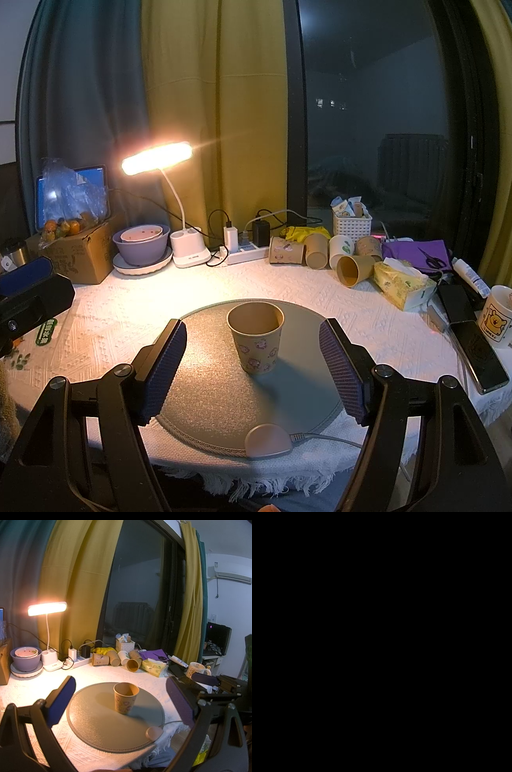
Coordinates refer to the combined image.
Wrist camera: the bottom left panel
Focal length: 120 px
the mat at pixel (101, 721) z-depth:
28.3 cm
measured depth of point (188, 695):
8.0 cm
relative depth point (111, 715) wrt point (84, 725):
5.9 cm
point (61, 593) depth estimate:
45.5 cm
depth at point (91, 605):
60.1 cm
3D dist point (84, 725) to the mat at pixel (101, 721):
5.2 cm
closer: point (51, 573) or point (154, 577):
Point (51, 573)
